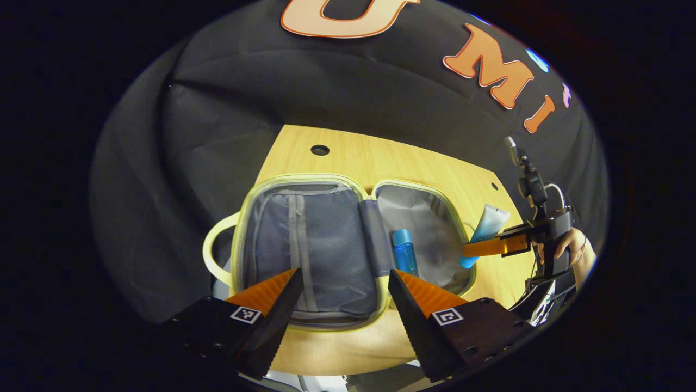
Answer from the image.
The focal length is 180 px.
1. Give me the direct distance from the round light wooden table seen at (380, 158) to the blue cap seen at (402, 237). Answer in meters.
~0.310 m.
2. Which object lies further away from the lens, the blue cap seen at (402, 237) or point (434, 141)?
Point (434, 141).
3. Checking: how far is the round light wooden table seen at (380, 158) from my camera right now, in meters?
~0.529 m.
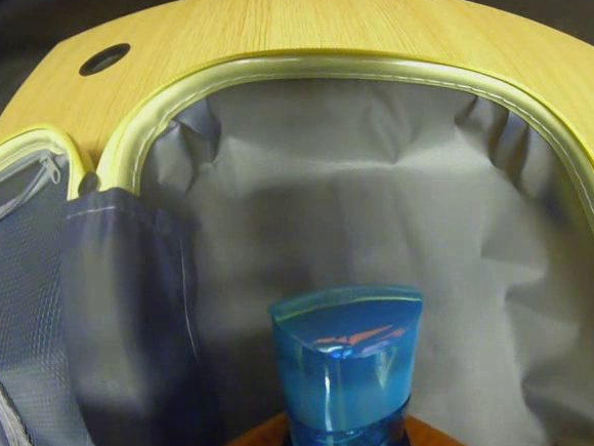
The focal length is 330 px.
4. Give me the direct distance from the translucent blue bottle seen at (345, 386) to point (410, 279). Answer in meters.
~0.094 m.
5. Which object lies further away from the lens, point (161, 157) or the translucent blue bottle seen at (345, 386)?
Point (161, 157).
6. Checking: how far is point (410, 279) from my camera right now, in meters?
~0.156 m.
